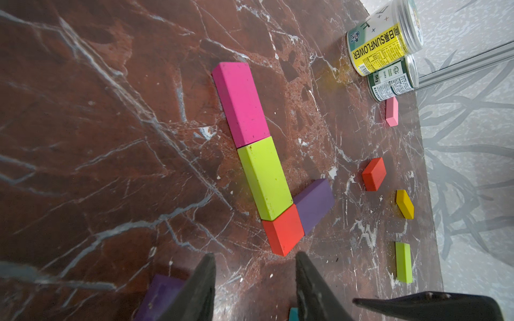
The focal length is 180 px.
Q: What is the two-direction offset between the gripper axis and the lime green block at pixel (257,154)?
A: To center the lime green block at pixel (257,154) on the tool axis, the gripper moves 0.2 centimetres to the right and 2.7 centimetres up.
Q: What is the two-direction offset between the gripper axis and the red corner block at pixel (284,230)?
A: The sideways and vertical offset from the gripper's axis to the red corner block at pixel (284,230) is 2.4 centimetres to the right and 2.8 centimetres down.
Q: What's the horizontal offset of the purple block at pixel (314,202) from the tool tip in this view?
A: 5.9 centimetres to the right to line up with the purple block at pixel (314,202).
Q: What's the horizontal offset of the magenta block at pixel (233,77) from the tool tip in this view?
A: 1.7 centimetres to the left to line up with the magenta block at pixel (233,77).
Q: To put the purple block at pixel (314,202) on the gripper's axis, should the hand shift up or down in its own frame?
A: In the gripper's own frame, pointing straight at the purple block at pixel (314,202) requires the gripper to move down.
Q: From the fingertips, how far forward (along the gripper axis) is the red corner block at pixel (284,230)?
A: 4.6 centimetres more.
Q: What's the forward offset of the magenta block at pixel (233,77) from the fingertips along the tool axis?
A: The magenta block at pixel (233,77) is 8.7 centimetres ahead.
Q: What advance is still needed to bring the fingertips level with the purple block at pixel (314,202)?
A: Roughly 8.0 centimetres.
